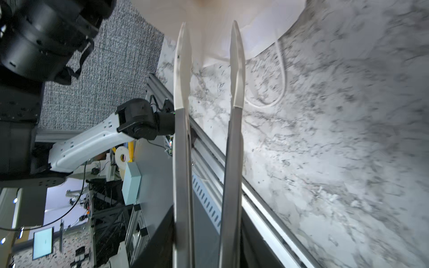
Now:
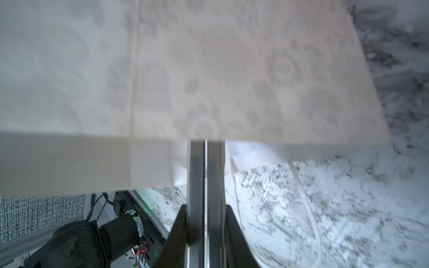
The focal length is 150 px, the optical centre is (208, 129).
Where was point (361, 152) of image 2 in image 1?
[333, 21]
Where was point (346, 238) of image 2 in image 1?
[311, 86]
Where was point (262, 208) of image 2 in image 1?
[262, 84]
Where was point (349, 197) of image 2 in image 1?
[319, 56]
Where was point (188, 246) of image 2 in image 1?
on the gripper
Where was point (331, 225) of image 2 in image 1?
[304, 80]
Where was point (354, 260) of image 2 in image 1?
[313, 99]
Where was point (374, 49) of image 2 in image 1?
out of view
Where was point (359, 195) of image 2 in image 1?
[326, 52]
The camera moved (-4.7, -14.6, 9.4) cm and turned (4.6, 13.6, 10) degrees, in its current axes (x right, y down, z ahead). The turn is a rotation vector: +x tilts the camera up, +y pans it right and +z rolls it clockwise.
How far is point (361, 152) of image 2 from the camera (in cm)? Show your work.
Match in image 1: (333, 21)
Lens distortion: small, but non-square pixels can throw off triangulation
Depth ≈ 12.7 cm
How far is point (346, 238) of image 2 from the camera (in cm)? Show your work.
Match in image 1: (311, 86)
Lens distortion: small, but non-square pixels can throw off triangulation
Depth ≈ 13.4 cm
